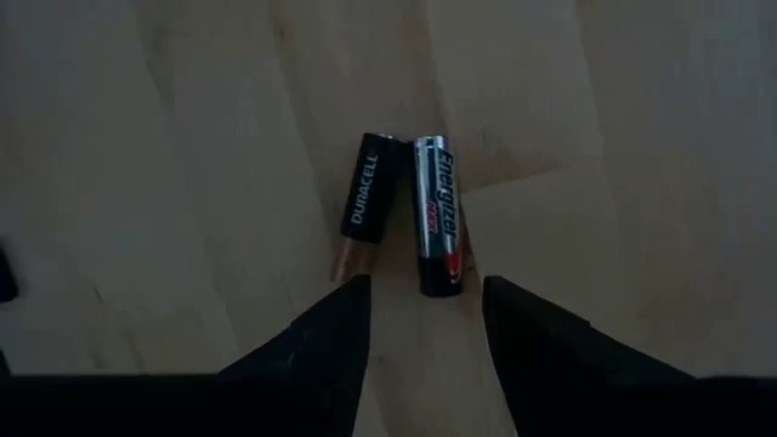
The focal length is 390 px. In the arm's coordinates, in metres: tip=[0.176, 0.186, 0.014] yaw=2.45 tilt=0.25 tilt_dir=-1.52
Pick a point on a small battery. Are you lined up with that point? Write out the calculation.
Small battery: pixel (435, 193)
Going straight down, the gripper lands at: (430, 283)
Offset right in the picture ≈ 0.001 m
Offset up in the picture ≈ 0.025 m
Picture right, in the arm's axes = (cos(yaw), sin(yaw)) = (cos(2.45), sin(2.45)) = (-0.770, 0.638)
Picture up, in the arm's axes = (-sin(yaw), cos(yaw)) = (-0.638, -0.770)
Move = offset right · picture right + offset up · picture up = 0.001 · (-0.770, 0.638) + 0.025 · (-0.638, -0.770) = (-0.017, -0.019) m
Target = tip + move = (0.176, 0.186) + (-0.017, -0.019) = (0.159, 0.167) m
Length of the move = √((-0.017)² + (-0.019)²) = 0.025 m
Lined up (within 0.02 m)? 0.025 ≥ 0.02, so no
